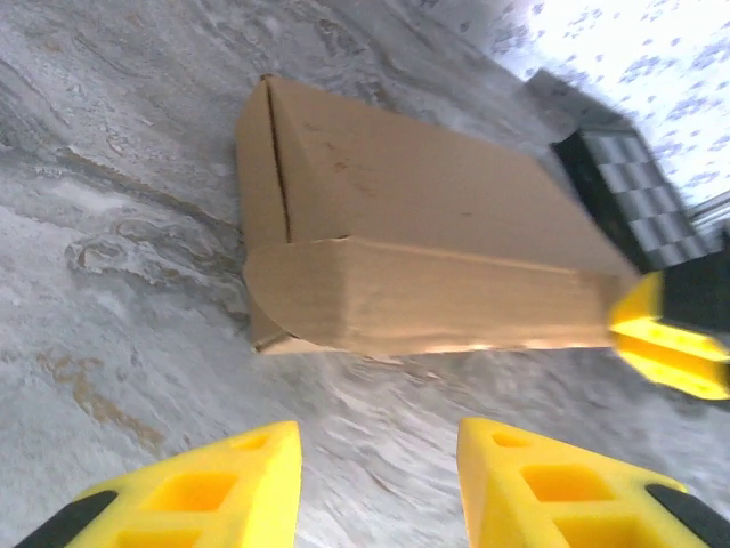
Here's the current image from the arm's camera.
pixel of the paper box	(421, 227)
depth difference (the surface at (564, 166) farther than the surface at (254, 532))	51 centimeters.
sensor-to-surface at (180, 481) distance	7 centimeters.
